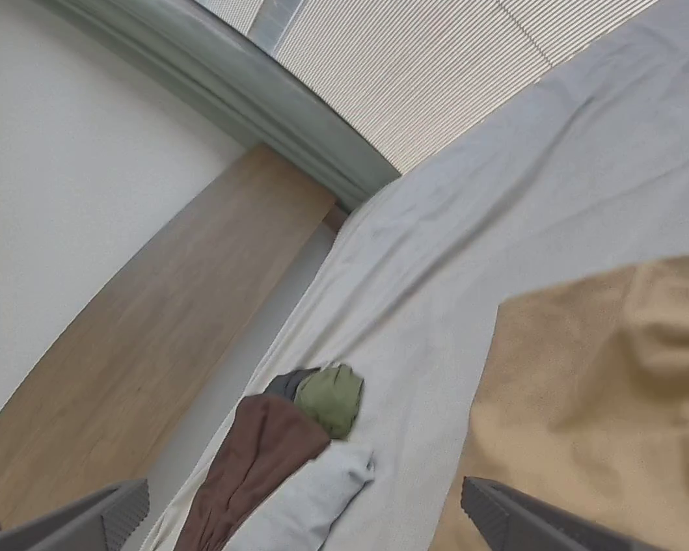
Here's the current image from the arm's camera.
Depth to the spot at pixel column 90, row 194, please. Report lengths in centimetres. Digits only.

89.3

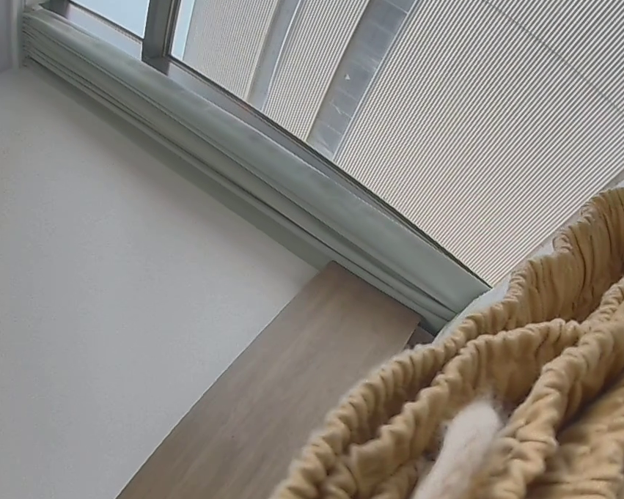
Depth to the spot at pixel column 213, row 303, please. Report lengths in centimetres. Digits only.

122.0

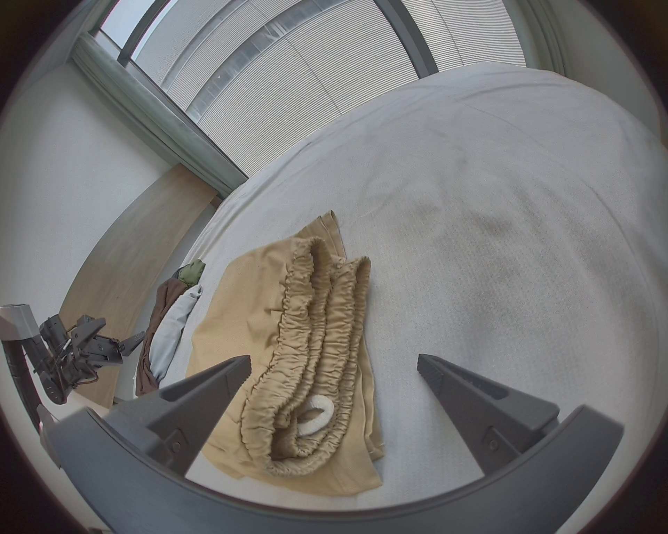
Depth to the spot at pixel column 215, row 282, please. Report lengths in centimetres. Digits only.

36.0

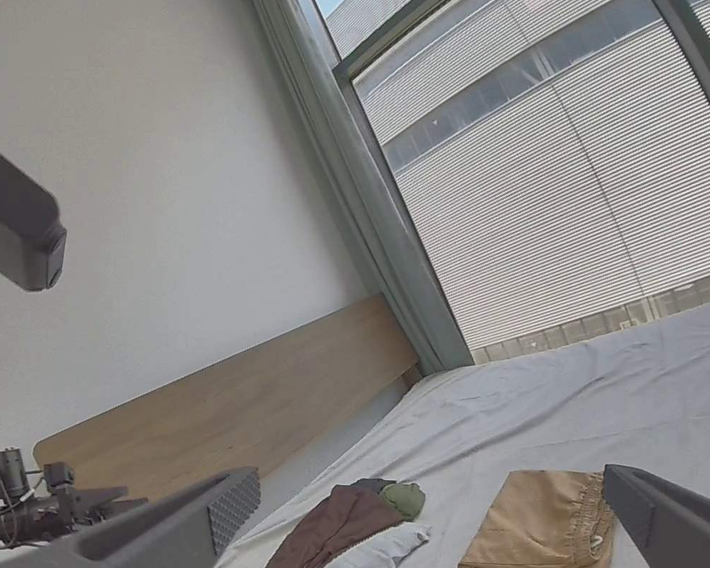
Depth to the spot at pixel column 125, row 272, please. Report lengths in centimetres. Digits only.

115.2

